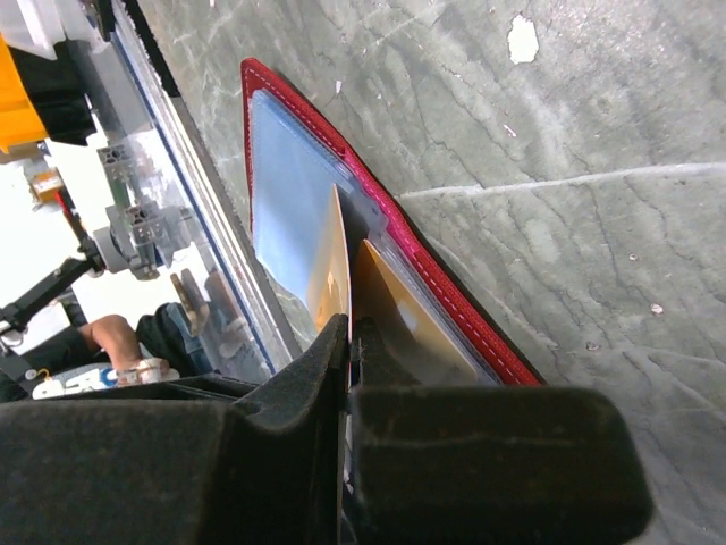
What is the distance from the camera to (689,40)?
0.06 metres

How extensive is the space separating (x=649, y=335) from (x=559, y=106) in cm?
4.6

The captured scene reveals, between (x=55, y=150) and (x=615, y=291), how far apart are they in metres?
2.99

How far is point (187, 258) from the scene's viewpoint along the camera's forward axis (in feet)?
1.81

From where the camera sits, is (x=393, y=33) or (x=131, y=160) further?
(x=131, y=160)

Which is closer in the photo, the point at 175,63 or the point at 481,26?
the point at 481,26

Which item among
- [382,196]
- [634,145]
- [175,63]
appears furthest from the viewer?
[175,63]

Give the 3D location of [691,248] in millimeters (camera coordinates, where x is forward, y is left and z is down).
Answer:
(72, -52, -3)

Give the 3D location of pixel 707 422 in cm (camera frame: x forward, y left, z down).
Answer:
(8.1, -6.2, 2.8)

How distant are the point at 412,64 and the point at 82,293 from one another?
2515mm

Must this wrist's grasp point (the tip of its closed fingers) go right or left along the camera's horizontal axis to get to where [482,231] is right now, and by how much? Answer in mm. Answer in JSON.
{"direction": "right", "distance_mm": 31}

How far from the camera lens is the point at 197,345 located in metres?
1.05

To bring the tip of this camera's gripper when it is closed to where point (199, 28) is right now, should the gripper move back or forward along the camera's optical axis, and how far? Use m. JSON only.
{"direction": "forward", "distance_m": 0.068}

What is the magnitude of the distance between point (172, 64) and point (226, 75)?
9.4cm

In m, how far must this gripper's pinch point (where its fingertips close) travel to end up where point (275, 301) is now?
0.17

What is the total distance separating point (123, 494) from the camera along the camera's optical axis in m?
0.03

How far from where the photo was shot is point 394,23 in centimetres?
10.8

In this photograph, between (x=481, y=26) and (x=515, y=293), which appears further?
(x=515, y=293)

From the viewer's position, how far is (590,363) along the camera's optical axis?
98 mm

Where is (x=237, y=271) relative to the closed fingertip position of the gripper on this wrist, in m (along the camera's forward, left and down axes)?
(0.188, 0.098, -0.015)

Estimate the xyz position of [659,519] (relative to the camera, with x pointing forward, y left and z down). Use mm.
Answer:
(98, -64, 56)

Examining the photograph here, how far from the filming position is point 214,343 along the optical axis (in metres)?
0.64

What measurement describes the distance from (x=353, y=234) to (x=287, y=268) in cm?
7.2

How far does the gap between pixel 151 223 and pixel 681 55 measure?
81.0 cm

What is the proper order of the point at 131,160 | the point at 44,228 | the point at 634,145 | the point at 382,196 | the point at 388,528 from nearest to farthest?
the point at 388,528 → the point at 634,145 → the point at 382,196 → the point at 131,160 → the point at 44,228

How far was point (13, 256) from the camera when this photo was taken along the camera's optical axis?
2.39 m

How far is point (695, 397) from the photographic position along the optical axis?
0.08 metres
